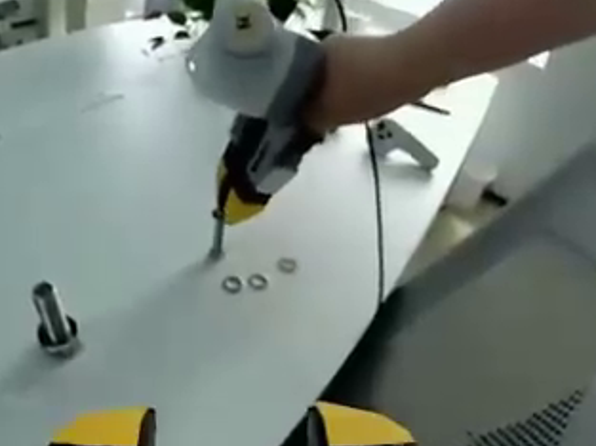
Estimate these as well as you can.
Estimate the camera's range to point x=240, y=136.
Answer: Roughly 33.8 centimetres
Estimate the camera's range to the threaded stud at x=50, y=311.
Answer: Roughly 24.7 centimetres
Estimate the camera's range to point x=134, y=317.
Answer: Roughly 31.9 centimetres
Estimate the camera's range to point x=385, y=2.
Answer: Roughly 245.2 centimetres
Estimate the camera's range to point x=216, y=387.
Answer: Roughly 28.8 centimetres
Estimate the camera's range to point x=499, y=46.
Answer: Roughly 22.2 centimetres
